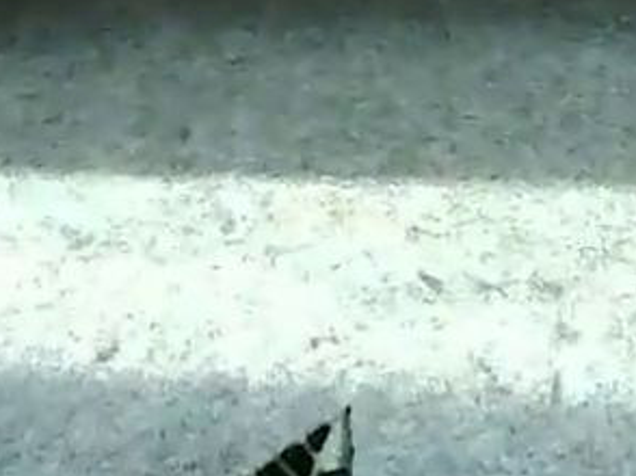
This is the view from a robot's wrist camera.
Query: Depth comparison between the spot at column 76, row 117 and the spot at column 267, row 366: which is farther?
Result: the spot at column 76, row 117
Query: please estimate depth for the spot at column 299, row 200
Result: 12.7 inches
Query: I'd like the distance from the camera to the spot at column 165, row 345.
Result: 11.3 inches
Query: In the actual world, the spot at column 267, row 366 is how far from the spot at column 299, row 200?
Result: 2.6 inches
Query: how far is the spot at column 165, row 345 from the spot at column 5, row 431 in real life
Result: 1.9 inches
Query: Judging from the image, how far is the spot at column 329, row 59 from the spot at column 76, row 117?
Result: 3.7 inches
